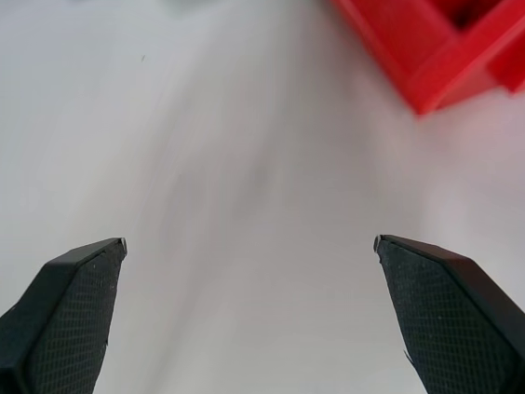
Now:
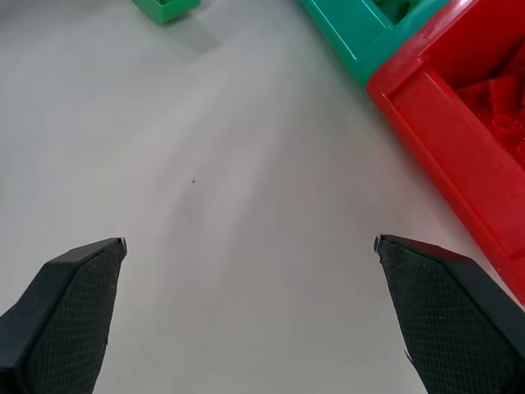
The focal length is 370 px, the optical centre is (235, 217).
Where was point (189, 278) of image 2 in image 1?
[143, 154]
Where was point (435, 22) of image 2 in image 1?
out of view
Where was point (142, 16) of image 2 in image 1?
out of view
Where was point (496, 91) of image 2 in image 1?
out of view
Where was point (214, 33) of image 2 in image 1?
out of view
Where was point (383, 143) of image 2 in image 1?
[320, 18]
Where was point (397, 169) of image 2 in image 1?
[333, 41]
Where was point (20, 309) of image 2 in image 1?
on the gripper
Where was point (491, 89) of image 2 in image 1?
out of view
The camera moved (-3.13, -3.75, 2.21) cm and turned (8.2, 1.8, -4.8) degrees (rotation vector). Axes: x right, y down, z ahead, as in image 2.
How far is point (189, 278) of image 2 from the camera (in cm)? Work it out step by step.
Same point in image 1: (143, 154)
Lens distortion: small
Corrected for the turn = (143, 154) rotated by (-8.2, -1.8, 4.8) degrees = (135, 199)
Parallax in y = 199 - 278 = -79 px
Pixels from centre = 199 - 217 = -18 px
Depth = (focal length * move down - pixels from centre * move ahead) / parallax = (370 * (-3.75) - (-18) * 2.21) / (-79) = (-1387.5 - (-39.78)) / (-79) = -1347.72 / (-79) = 17.1 cm
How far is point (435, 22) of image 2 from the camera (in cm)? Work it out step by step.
Same point in image 1: out of view, so can't triangulate
Estimated depth ≈ 16.4 cm
